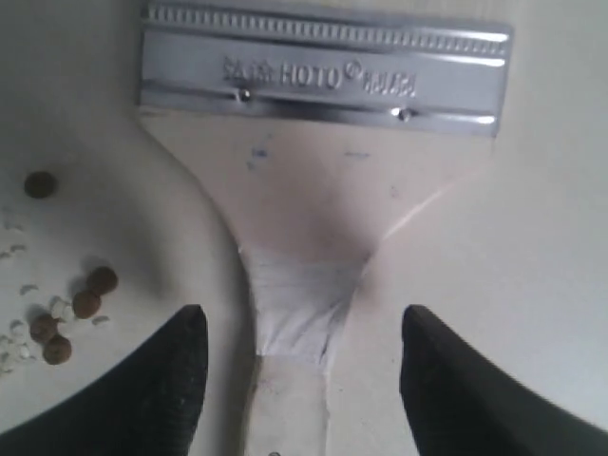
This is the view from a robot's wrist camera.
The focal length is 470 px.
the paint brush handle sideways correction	left 0.004 m
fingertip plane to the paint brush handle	0.007 m
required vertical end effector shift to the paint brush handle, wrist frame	down 0.030 m
